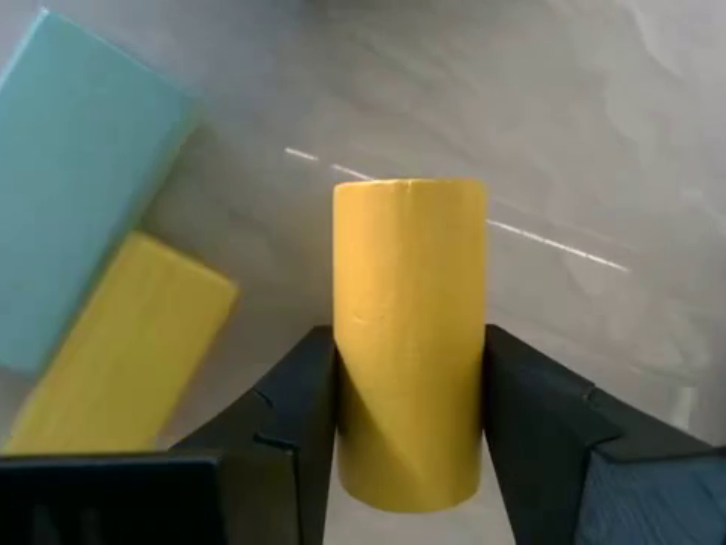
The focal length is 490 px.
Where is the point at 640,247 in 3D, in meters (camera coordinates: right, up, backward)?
(0.077, 0.007, -0.135)

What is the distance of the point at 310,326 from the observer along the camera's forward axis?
0.118 metres

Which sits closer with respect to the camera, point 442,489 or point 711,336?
point 442,489

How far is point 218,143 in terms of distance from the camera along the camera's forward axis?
11.1 cm

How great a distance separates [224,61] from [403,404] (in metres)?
0.083

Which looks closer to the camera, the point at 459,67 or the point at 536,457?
the point at 536,457

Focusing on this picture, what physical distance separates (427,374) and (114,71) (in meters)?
0.078

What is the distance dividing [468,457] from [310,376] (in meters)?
0.035

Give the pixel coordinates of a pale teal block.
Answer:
(34, 227)

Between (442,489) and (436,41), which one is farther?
(436,41)

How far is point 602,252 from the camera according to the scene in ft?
0.434

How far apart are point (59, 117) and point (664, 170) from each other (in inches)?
5.70

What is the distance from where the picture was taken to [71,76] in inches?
3.39

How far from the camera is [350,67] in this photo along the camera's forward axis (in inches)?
4.52

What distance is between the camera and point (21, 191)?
0.086 m

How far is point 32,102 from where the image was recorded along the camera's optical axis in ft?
0.278

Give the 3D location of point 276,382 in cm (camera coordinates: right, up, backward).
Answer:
(-1.4, -1.7, -7.8)

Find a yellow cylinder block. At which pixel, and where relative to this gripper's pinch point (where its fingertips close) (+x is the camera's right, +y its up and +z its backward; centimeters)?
(409,259), offset (-0.4, 2.0, 2.4)

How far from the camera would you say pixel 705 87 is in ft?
0.440
